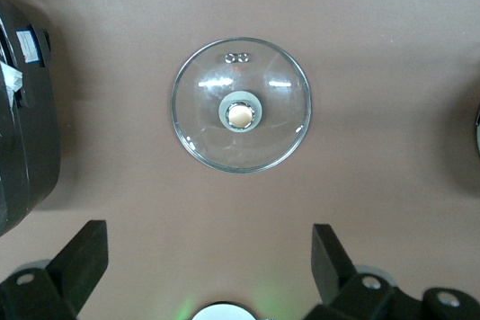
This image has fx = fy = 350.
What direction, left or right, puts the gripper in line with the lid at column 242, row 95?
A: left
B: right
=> B
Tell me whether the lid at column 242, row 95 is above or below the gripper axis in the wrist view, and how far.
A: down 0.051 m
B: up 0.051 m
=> B
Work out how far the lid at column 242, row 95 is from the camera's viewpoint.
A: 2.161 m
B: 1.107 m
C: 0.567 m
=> C
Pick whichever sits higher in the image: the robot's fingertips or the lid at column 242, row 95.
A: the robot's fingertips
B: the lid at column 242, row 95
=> B
